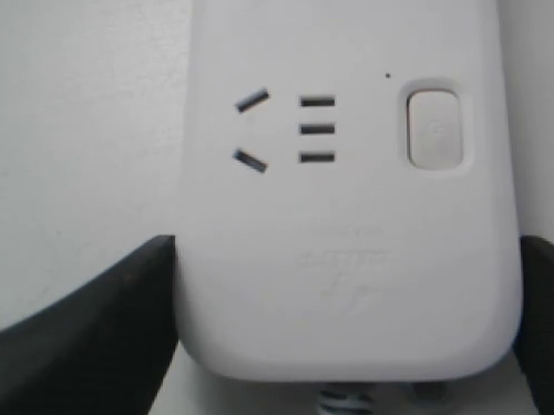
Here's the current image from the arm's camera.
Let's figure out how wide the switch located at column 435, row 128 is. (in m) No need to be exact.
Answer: 0.01 m
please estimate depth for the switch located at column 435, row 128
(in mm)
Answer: 109 mm
